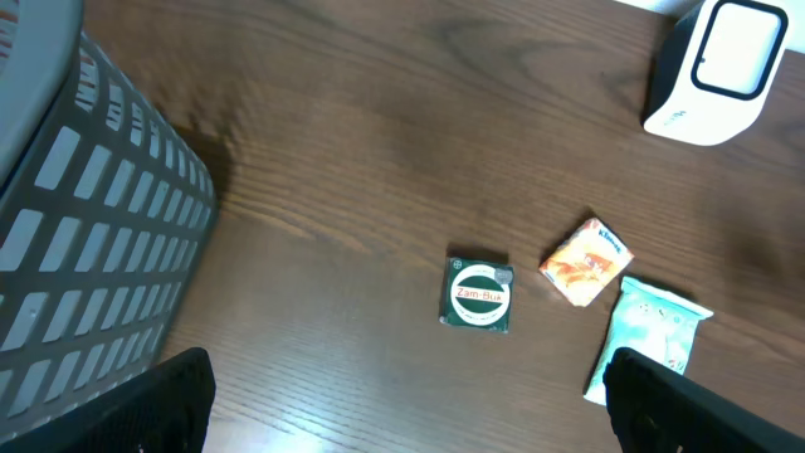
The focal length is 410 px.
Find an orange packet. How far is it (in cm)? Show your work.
Pixel: (591, 258)
Edge pixels: (560, 289), (614, 235)
Size in the image = sqrt((614 - 560)^2 + (289 - 235)^2) = 76 px
Actual size: about 7.6 cm
Depth = focal length * actual size / size in the image = 410 * 7.6 / 76 = 41.0 cm
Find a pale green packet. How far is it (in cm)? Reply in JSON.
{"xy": [655, 316], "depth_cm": 39.0}
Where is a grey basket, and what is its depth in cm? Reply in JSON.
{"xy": [107, 195], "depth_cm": 20.6}
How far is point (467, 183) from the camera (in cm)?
42.7
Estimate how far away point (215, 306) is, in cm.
39.4
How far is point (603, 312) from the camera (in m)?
0.415
